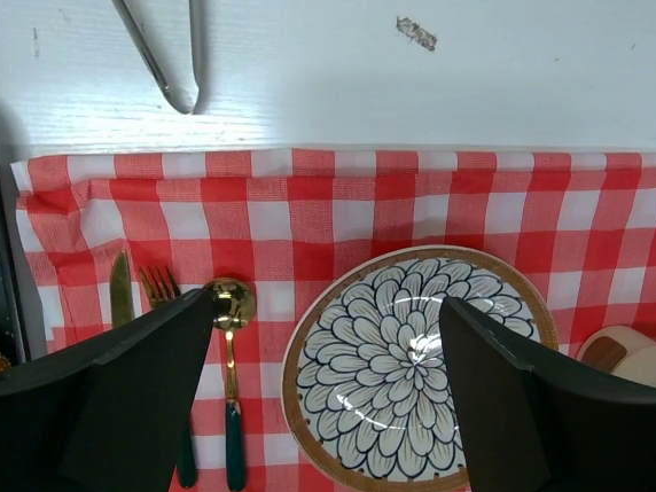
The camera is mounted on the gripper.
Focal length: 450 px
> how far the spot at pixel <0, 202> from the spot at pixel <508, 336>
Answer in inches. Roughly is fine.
12 in
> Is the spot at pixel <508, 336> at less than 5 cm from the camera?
no
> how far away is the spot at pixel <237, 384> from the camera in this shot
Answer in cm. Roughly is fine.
34 cm
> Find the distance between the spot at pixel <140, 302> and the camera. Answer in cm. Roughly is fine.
32 cm
